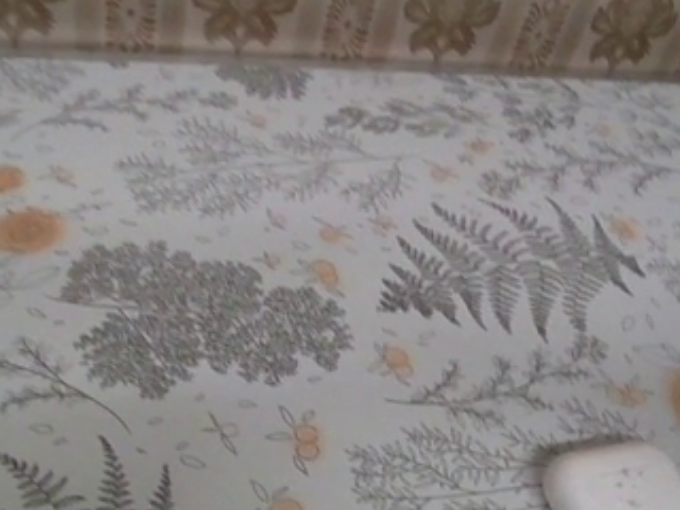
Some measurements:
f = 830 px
Q: How far is the white case @ x=623, y=496 from where the picture was taken? Measure in cm. No need to be exact.
A: 32 centimeters
Q: How far is the spot at pixel x=202, y=383 from where the picture was taken? Measure in cm. No need to be exact.
A: 34 centimeters
Q: How far is the spot at pixel x=79, y=230 from where the picture was taken? Measure in cm. No need to be exact.
A: 39 centimeters
Q: How far is the spot at pixel x=394, y=39 from where the picture was taken? Measure in cm. No need to be exact.
A: 58 centimeters
Q: How far is the spot at pixel x=217, y=432 from where the picture was taken? Measure in cm. No need to be exact.
A: 33 centimeters
Q: How far is the spot at pixel x=455, y=334 from where the picture was taken? Measure in cm. No need to be exact.
A: 39 centimeters
Q: At what distance from the camera does the spot at pixel x=668, y=196 appear? Measure in cm. No need to be exact.
A: 51 centimeters
